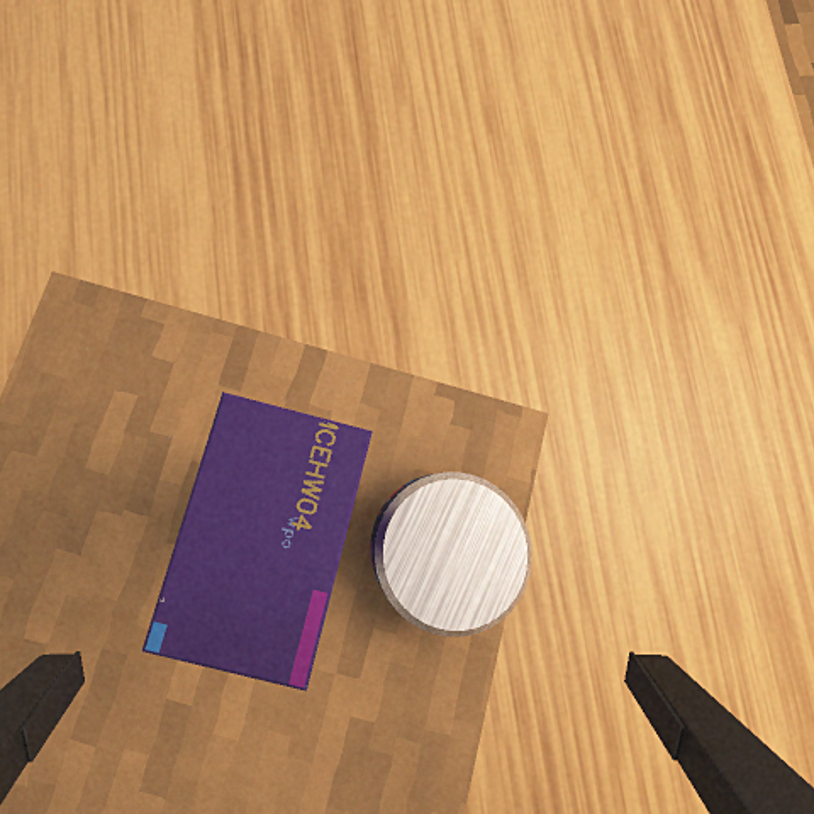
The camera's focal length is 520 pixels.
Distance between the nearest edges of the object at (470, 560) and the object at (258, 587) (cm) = 2.4
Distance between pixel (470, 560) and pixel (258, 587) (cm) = 18.1
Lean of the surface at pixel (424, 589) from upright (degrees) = 90
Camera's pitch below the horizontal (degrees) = 77
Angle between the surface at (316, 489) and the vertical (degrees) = 90
